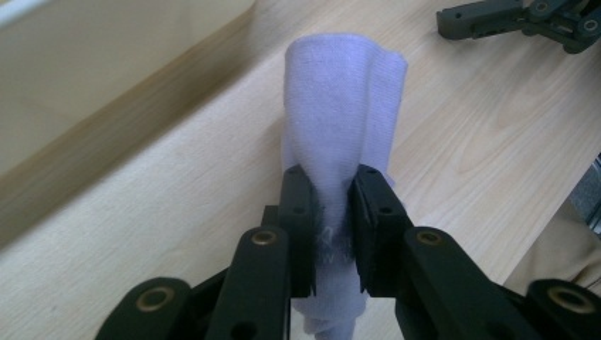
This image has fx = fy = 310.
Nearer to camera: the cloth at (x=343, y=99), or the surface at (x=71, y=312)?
The cloth at (x=343, y=99)
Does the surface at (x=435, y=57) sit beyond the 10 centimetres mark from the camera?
Yes
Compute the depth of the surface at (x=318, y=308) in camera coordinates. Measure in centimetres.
9.6 centimetres
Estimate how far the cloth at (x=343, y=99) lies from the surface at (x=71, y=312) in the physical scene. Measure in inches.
5.5 inches
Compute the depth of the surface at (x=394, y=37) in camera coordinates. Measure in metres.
0.180 metres
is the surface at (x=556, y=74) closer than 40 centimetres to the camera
Yes
